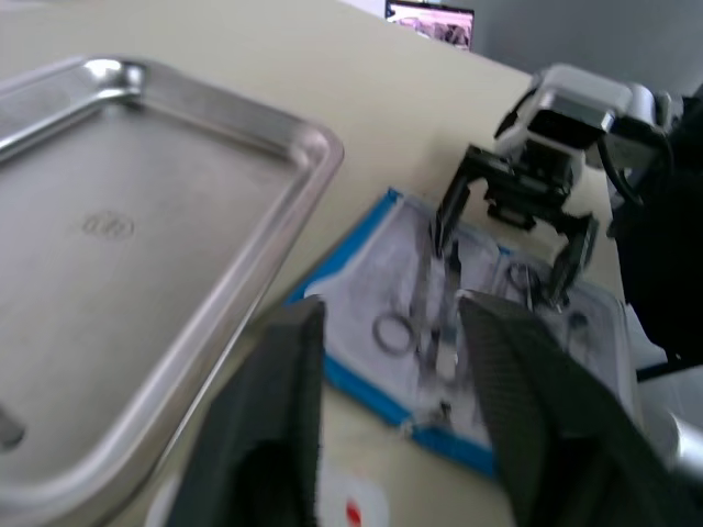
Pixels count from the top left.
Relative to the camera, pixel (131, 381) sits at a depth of 7in.
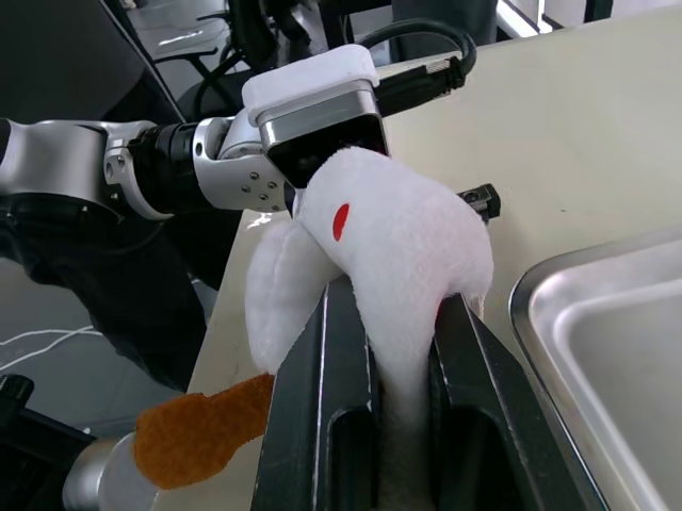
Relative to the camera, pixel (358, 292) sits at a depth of 3in.
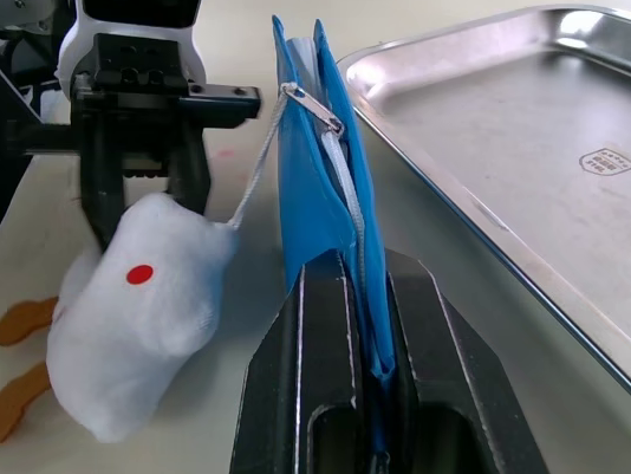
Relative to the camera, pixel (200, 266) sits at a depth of 6in.
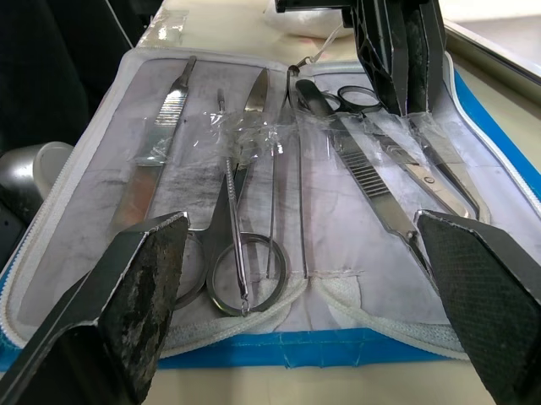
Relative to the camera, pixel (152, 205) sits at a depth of 4in.
